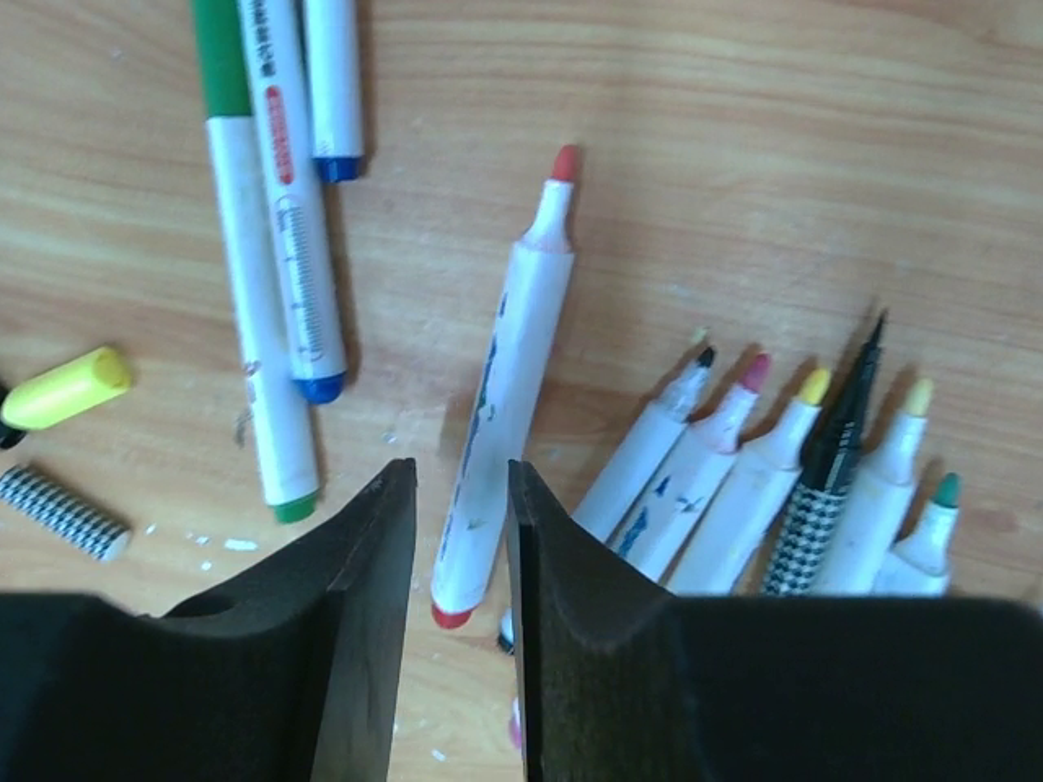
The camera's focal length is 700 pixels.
Prompt: What is the maximum extent of the red-tipped uncapped pen? Report lengths in centimeters. Format: JSON
Response: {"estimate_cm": 11.5}

Prompt: Judging by the image, how wide do you think the red-tipped uncapped pen is? Report lengths in centimeters. Format: JSON
Response: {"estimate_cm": 1.2}

Prompt: Tell me how far into the scene the red-tipped uncapped pen sits, measured from the camera. Report lengths in centimeters. Format: JSON
Response: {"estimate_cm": 15.2}

